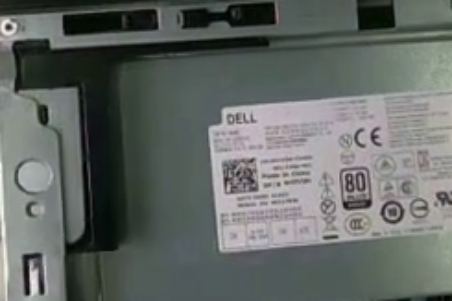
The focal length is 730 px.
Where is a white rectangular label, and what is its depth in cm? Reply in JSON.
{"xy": [334, 170], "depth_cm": 21.5}
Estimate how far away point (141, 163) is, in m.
0.213
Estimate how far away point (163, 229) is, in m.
0.213
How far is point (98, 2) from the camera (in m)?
0.205
